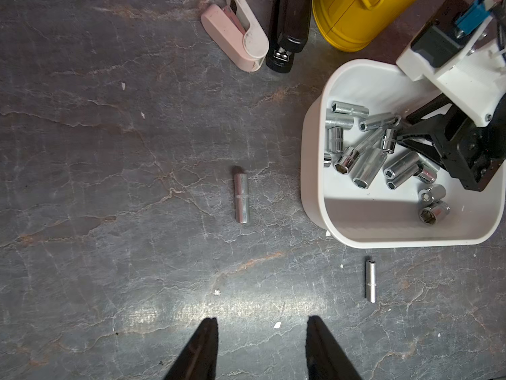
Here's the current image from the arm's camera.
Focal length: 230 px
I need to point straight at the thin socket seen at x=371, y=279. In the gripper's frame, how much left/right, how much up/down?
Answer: right by 14 cm and down by 12 cm
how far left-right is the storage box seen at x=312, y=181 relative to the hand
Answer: right by 5 cm
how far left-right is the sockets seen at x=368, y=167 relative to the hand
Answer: right by 13 cm
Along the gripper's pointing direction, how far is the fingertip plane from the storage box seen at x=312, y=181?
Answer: roughly 14 cm
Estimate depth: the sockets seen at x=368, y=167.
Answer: roughly 27 cm
